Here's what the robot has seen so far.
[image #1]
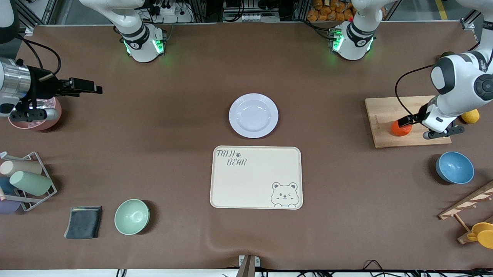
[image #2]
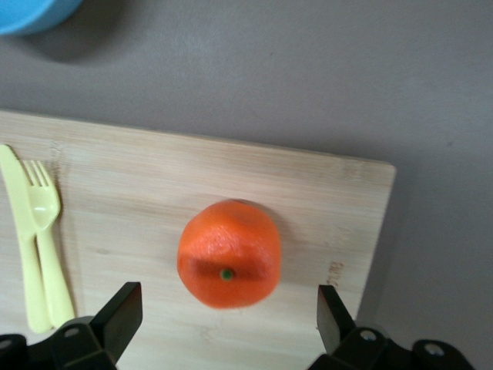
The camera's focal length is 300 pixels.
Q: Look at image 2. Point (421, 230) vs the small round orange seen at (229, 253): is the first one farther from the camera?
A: yes
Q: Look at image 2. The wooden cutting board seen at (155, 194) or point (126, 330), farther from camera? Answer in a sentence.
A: Measured from the camera, the farther of the wooden cutting board seen at (155, 194) and point (126, 330) is the wooden cutting board seen at (155, 194).
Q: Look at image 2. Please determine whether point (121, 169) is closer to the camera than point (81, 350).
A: no
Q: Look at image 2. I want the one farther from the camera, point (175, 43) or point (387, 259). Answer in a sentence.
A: Between point (387, 259) and point (175, 43), the one that lies farther from the camera is point (387, 259).
